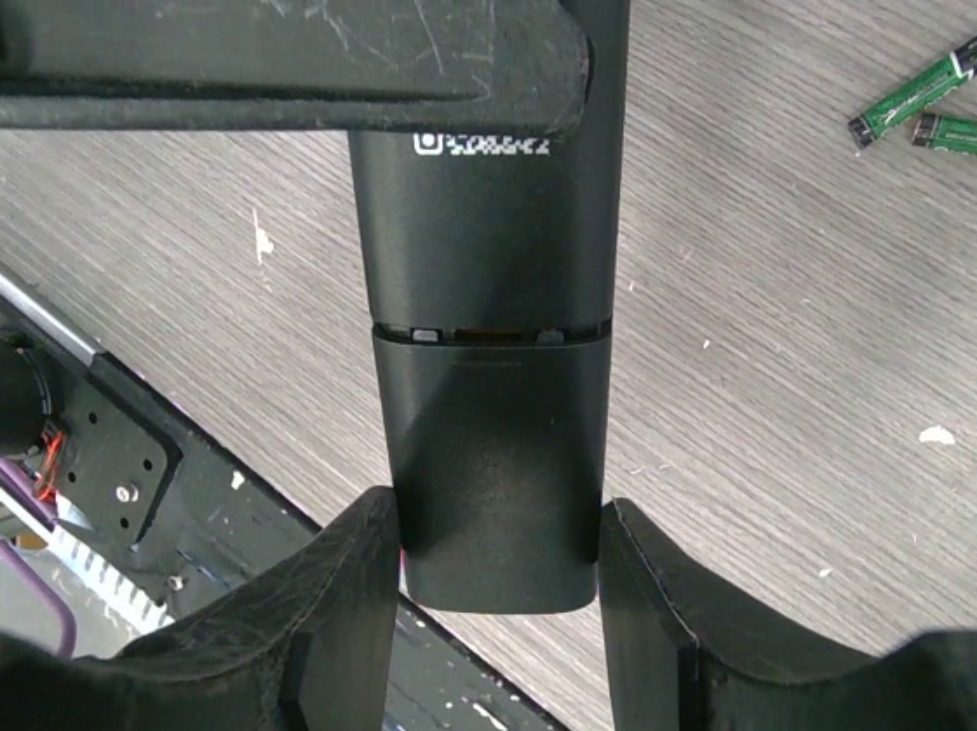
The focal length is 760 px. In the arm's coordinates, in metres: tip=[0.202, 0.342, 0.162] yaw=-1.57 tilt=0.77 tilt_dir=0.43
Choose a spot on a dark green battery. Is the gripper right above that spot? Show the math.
Dark green battery: pixel (944, 77)
Where the gripper would land: (500, 505)
Gap right in the image: about 0.085 m
Gap up in the image: about 0.104 m
Image right, in the arm's axes = (cos(yaw), sin(yaw)) = (cos(-1.57), sin(-1.57)) = (0.001, -1.000)
Image up, in the arm's axes = (-sin(yaw), cos(yaw)) = (1.000, 0.001)
Move = gap right * image right + gap up * image up = 0.085 * (0.001, -1.000) + 0.104 * (1.000, 0.001) = (0.104, -0.085) m
New position = tip + move = (0.202, 0.342) + (0.104, -0.085) = (0.306, 0.257) m
Length of the move = sqrt(0.104^2 + (-0.085)^2) = 0.134 m
Lined up (within 0.02 m)? 0.134 >= 0.02, so no
